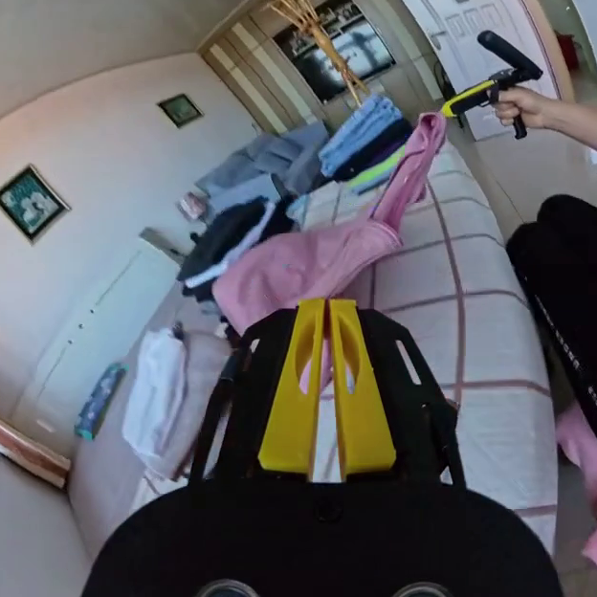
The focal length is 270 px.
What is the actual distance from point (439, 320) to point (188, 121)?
11.520ft

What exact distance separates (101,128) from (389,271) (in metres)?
3.022

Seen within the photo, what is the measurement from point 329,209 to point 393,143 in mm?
432

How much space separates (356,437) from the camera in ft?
0.213

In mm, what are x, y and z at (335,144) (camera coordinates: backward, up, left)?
(-1105, 699, -159)

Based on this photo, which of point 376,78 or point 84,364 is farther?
point 376,78

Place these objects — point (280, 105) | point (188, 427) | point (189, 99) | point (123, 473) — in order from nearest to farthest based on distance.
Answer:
1. point (188, 427)
2. point (123, 473)
3. point (189, 99)
4. point (280, 105)

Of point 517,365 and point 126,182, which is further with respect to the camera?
point 126,182

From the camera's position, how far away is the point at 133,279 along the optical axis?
2.196 m

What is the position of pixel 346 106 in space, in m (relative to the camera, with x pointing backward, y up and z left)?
(-2.963, 2.504, -0.593)

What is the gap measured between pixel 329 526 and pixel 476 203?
942 millimetres

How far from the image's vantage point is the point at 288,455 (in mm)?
62

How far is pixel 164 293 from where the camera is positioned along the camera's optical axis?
237.0cm

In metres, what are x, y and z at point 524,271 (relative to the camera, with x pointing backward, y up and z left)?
(-0.498, 0.069, -0.535)

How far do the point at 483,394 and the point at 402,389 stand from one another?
437 millimetres

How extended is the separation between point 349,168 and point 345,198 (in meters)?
0.150

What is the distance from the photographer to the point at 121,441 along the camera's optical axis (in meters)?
1.111

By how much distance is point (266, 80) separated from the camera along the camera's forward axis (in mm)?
3077

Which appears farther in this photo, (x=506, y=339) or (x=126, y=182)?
(x=126, y=182)

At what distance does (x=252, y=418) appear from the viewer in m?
0.072

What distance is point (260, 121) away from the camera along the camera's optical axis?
3.581m

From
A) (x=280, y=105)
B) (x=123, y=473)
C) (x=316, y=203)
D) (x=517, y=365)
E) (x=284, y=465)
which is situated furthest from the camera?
(x=280, y=105)

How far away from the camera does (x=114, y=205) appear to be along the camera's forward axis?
2092 mm
